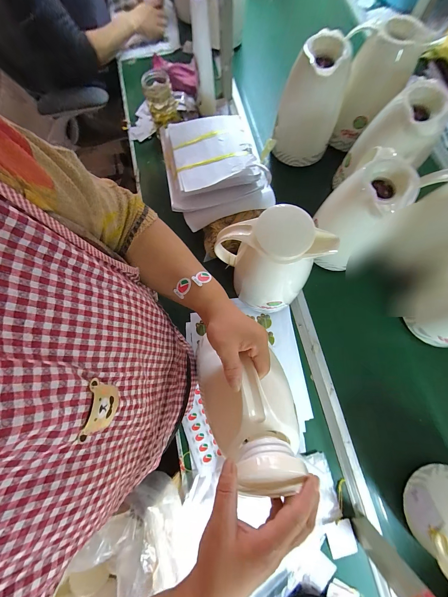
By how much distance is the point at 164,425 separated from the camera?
330 millimetres

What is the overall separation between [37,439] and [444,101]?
31.06 inches

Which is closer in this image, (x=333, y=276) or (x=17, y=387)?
(x=17, y=387)

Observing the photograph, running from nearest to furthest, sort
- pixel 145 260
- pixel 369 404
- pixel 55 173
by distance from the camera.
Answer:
pixel 55 173 < pixel 145 260 < pixel 369 404

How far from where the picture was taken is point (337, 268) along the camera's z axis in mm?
578

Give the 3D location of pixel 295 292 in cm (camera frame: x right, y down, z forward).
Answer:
(16.6, -1.3, 53.3)

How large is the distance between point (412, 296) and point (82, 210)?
65.0 cm

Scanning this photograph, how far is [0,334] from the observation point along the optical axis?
0.150 meters

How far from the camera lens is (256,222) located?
0.376 metres

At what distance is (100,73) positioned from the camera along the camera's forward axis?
33.60 inches

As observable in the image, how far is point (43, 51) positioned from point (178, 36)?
45.4 centimetres

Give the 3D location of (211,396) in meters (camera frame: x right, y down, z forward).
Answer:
(-0.019, 0.157, 0.367)

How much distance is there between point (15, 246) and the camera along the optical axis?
0.533 feet

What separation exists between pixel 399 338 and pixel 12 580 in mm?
701

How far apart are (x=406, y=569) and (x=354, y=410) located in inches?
10.64

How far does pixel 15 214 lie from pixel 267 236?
295 millimetres

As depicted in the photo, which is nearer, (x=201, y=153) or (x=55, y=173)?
(x=55, y=173)

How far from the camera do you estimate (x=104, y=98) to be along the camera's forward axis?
2.679 feet

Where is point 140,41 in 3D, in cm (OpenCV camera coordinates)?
(-29.7, -91.0, 81.3)

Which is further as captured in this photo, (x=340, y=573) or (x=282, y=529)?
(x=340, y=573)

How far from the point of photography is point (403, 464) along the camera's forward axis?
0.517 metres

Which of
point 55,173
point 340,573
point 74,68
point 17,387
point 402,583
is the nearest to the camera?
point 17,387

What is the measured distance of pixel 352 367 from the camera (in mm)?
611
